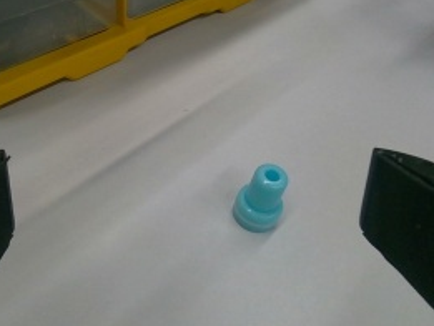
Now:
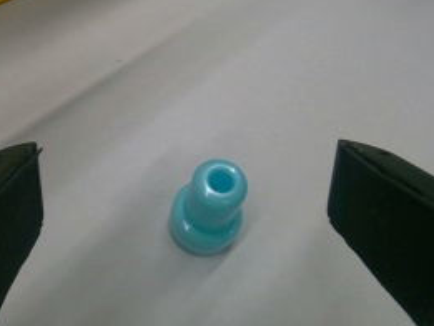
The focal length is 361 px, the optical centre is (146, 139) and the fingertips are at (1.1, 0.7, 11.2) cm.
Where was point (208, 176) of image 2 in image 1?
[264, 172]
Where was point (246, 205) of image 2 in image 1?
[285, 199]
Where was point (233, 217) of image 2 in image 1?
[278, 203]
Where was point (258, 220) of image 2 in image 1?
[293, 212]
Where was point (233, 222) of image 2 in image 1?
[278, 207]
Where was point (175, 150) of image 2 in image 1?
[232, 168]
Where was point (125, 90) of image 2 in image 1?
[192, 130]
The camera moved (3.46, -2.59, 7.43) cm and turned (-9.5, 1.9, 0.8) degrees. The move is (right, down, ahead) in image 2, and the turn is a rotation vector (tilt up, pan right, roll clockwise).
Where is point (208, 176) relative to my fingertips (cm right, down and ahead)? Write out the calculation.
Same point in image 1: (264, 172)
Lens distortion: small
Corrected for the turn = (264, 172) rotated by (9.5, -1.9, -0.8) degrees = (251, 110)
Disparity in y = 110 − 176 = -66 px
Pixels from centre = 110 − 139 = -29 px
Depth = (focal length × move down − pixels from centre × move ahead) ÷ disparity = (361 × (-2.59) − (-29) × 7.43) ÷ (-66) = (-934.99 − (-215.47)) ÷ (-66) = -719.52 ÷ (-66) = 10.9 cm
Right of the camera = (x − centre x) × depth ÷ focal length = (208 − 146) × 10.9 ÷ 361 = 1.9 cm
Down from the camera = (y − centre y) × depth ÷ focal length = (176 − 139) × 10.9 ÷ 361 = 1.1 cm
Offset = (right, down, depth) − fingertips = (1.9, 1.1, 10.9) − (1.1, 0.7, 11.2) = (0.8, 0.4, -0.3) cm
Between the fingers? yes
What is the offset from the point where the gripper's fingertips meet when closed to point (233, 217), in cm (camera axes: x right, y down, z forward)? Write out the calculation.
Same point in image 1: (278, 203)
Lens distortion: small
Corrected for the turn = (278, 203) rotated by (9.5, -1.9, -0.8) degrees = (263, 140)
Disparity in y = 140 − 217 = -77 px
Pixels from centre = 140 − 139 = 1 px
Depth = (focal length × move down − pixels from centre × move ahead) ÷ disparity = (361 × (-2.59) − 1 × 7.43) ÷ (-77) = (-934.99 − 7.43) ÷ (-77) = -942.42 ÷ (-77) = 12.2 cm
Right of the camera = (x − centre x) × depth ÷ focal length = (233 − 146) × 12.2 ÷ 361 = 2.9 cm
Down from the camera = (y − centre y) × depth ÷ focal length = (217 − 139) × 12.2 ÷ 361 = 2.6 cm
Offset = (right, down, depth) − fingertips = (2.9, 2.6, 12.2) − (1.1, 0.7, 11.2) = (1.8, 1.9, 1.0) cm
Between the fingers? no
